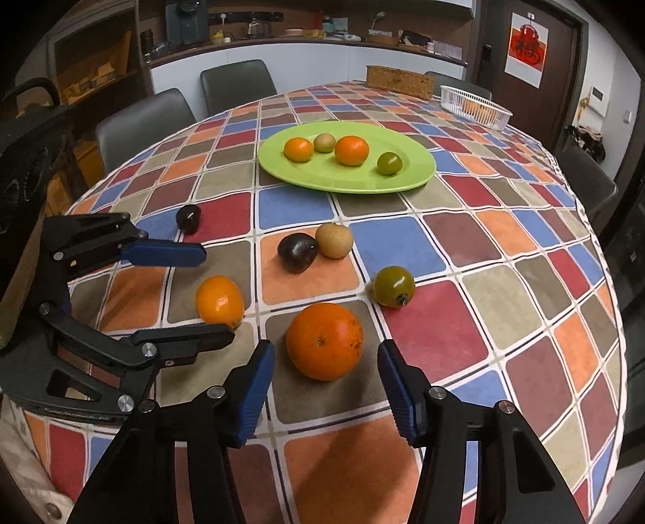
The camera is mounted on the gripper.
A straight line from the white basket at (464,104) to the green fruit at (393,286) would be 74.1 cm long.
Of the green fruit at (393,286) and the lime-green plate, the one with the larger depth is the lime-green plate.
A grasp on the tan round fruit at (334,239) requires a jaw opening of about 2.6 cm.
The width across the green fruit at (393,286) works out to 2.7 cm.
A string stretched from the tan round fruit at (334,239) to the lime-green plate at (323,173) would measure 12.5 cm.
